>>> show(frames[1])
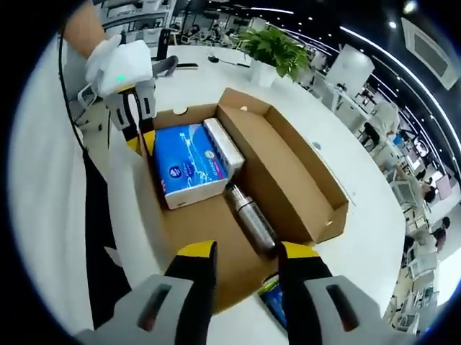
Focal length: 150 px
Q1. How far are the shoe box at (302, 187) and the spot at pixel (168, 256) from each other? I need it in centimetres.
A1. 24.4

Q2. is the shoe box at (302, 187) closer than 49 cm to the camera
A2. Yes

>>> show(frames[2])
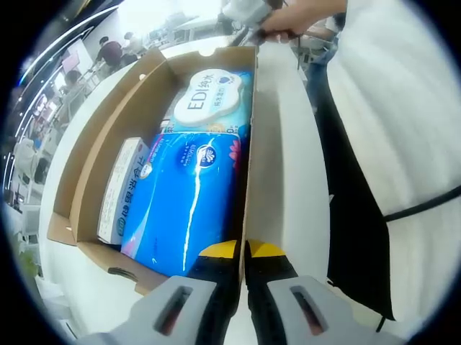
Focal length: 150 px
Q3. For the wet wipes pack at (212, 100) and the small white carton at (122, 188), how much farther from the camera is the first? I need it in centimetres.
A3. 3.5

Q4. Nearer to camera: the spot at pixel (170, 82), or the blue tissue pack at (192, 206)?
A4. blue tissue pack at (192, 206)

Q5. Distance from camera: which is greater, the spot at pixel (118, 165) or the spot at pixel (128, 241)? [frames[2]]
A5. spot at pixel (118, 165)

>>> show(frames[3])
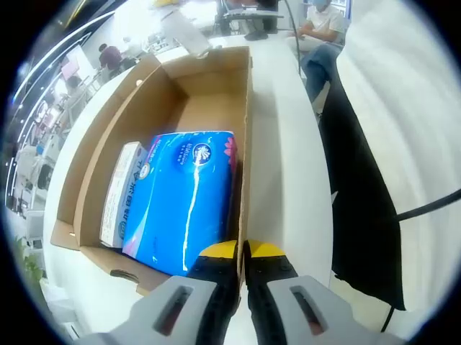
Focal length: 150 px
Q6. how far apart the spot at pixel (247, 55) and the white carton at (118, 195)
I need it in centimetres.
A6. 24.6

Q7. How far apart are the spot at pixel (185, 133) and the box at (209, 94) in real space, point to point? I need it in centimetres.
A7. 15.0

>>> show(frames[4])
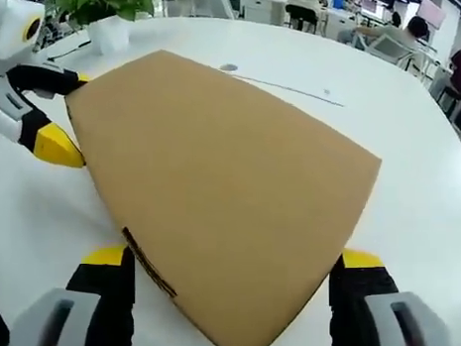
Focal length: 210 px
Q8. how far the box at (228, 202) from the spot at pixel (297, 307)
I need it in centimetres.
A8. 5.9

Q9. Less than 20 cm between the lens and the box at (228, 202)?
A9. Yes

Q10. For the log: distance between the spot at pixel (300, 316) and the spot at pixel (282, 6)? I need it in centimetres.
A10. 322.5

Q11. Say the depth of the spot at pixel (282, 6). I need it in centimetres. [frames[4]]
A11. 215.8

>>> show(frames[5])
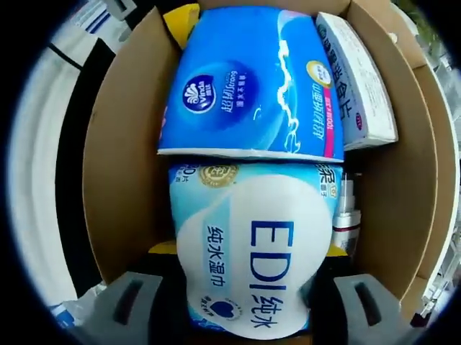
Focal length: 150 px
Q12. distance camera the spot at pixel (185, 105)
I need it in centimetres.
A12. 6.2

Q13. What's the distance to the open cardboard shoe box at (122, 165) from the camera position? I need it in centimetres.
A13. 5.7

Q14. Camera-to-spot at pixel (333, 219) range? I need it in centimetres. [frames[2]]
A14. 16.3

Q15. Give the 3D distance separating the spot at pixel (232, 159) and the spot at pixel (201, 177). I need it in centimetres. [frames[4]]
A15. 2.1

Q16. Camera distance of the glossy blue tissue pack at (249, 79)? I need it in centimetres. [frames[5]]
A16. 5.9

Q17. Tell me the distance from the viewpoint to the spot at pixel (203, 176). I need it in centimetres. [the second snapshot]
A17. 11.7

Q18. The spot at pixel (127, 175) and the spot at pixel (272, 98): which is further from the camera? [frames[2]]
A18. spot at pixel (272, 98)

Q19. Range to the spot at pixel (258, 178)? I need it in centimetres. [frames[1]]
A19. 22.8

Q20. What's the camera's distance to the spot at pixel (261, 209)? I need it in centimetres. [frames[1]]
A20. 23.7

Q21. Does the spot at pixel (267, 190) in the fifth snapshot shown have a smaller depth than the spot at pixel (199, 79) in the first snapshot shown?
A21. Yes

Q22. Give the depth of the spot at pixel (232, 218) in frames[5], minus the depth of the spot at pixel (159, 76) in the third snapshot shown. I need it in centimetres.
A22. -12.0

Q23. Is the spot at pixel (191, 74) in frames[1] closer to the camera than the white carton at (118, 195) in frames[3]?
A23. No

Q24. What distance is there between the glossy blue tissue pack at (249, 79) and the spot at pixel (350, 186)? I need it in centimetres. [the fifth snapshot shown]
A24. 9.5

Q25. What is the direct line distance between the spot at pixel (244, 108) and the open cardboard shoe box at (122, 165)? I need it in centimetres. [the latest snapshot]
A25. 6.4

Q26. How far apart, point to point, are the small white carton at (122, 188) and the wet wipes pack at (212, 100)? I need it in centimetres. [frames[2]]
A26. 13.3

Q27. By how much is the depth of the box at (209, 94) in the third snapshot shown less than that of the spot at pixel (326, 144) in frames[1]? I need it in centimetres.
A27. 28.1

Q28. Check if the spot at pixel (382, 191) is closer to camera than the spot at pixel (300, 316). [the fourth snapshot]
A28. No

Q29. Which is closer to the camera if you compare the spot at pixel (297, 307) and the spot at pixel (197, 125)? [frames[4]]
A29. spot at pixel (297, 307)

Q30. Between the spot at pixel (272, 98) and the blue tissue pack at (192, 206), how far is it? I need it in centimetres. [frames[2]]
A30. 22.0

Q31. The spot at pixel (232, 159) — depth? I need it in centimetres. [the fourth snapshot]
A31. 11.7

